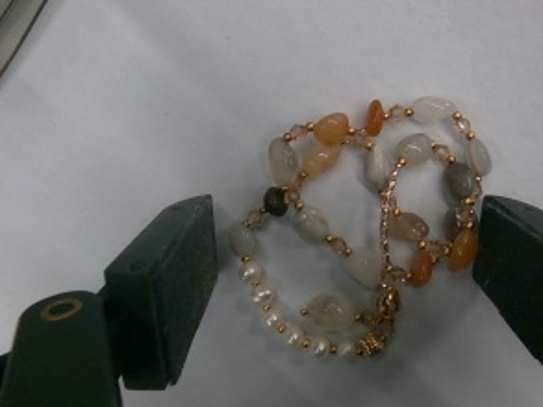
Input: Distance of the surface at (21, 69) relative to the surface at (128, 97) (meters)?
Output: ~0.029 meters
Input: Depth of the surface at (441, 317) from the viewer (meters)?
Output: ~0.100 meters
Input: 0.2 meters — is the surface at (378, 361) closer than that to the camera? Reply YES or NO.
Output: YES
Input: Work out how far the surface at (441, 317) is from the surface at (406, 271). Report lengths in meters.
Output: ~0.016 meters
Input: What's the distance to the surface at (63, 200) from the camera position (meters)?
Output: ~0.112 meters
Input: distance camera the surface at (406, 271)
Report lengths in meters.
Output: ~0.098 meters
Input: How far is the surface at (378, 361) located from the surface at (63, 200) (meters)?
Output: ~0.093 meters
